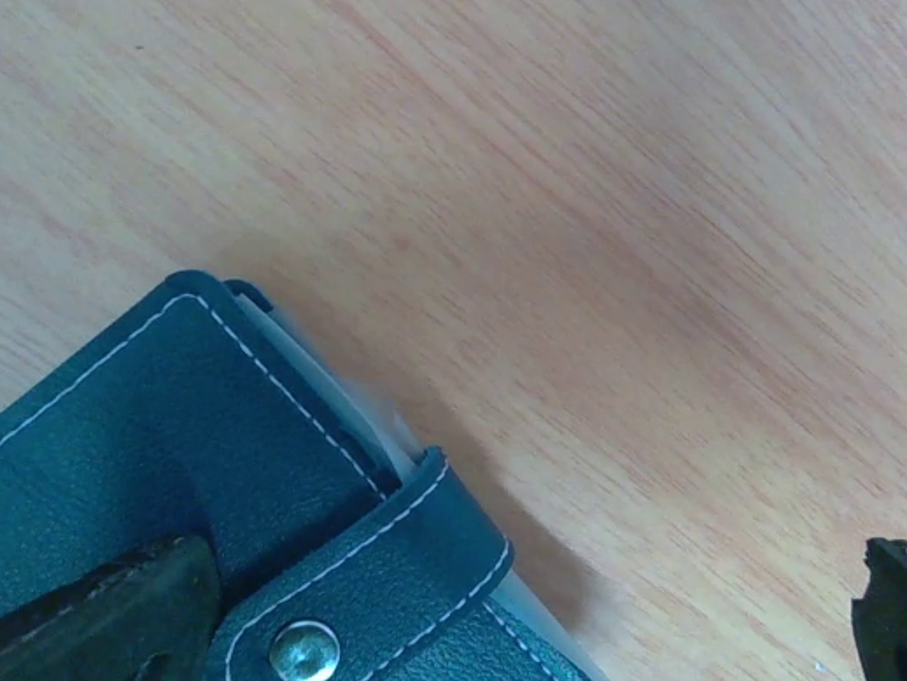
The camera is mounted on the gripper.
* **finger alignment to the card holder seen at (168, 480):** left by 5.0 centimetres; up by 1.4 centimetres
